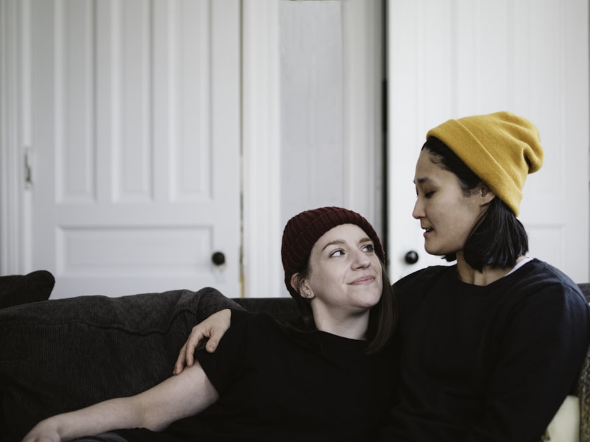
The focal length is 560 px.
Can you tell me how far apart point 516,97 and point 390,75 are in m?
0.58

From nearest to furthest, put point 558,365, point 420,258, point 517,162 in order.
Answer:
point 558,365 < point 517,162 < point 420,258

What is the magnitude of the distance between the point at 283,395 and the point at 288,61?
2023mm

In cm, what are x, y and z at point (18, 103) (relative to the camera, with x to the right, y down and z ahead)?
(-128, -54, 264)

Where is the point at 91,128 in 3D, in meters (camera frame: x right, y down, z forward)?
(-0.95, -0.43, 2.65)

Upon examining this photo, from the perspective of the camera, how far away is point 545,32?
2.56 metres

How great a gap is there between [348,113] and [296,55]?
0.41 meters

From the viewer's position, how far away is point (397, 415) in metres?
1.25

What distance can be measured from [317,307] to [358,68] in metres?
1.74

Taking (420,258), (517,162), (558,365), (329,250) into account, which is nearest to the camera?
(558,365)

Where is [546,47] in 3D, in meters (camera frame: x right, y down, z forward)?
(1.15, -0.79, 2.56)

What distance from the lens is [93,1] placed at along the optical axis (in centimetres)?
266

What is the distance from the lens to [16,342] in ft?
4.91

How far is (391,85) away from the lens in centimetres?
255

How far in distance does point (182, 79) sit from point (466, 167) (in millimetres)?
1737

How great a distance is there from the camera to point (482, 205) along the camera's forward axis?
1279mm

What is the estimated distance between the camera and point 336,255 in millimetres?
1521

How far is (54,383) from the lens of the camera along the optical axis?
148 cm

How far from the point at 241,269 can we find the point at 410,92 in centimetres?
112

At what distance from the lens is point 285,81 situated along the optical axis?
297 centimetres

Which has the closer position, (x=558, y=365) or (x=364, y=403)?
(x=558, y=365)

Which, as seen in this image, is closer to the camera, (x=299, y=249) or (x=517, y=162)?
(x=517, y=162)

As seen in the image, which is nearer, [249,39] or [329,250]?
[329,250]
